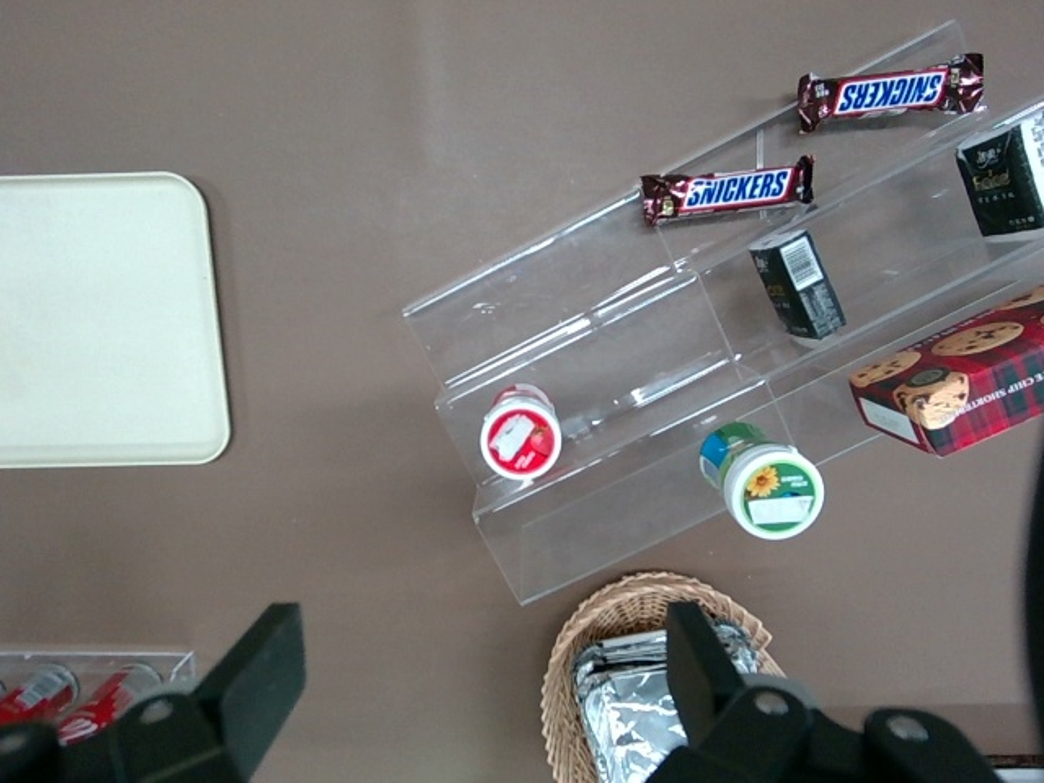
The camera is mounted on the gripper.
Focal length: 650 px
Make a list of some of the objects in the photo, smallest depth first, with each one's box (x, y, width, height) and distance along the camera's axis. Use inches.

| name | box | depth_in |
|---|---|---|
| white jar with red lid | [480, 383, 83, 98] | 16.0 |
| small black box | [749, 230, 98, 109] | 16.7 |
| Snickers candy bar | [641, 155, 173, 70] | 19.9 |
| silver foil package | [574, 620, 185, 163] | 20.6 |
| clear plastic bin | [405, 106, 639, 496] | 22.0 |
| wicker basket | [542, 573, 241, 210] | 23.1 |

